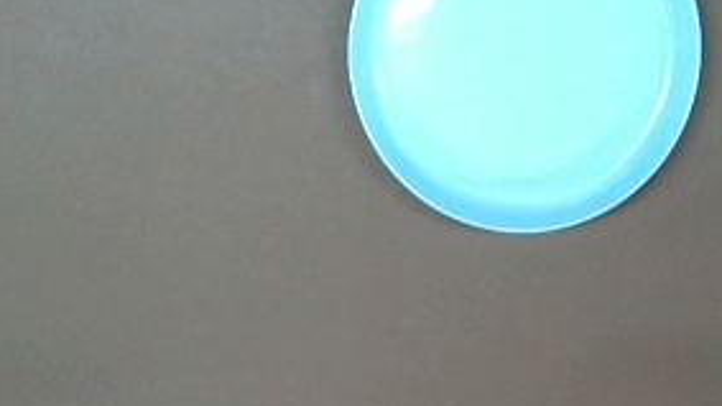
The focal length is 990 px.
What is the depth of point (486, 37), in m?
0.531
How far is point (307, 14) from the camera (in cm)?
53.9
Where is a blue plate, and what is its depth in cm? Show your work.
Position in the image: (526, 19)
Edges: (350, 49), (700, 49)
Apparent span = 700 - 350 = 350 px
True span: about 18.6 cm
Depth = focal length * true span / apparent span = 990 * 18.6 / 350 = 52.6 cm
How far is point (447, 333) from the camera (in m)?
0.585
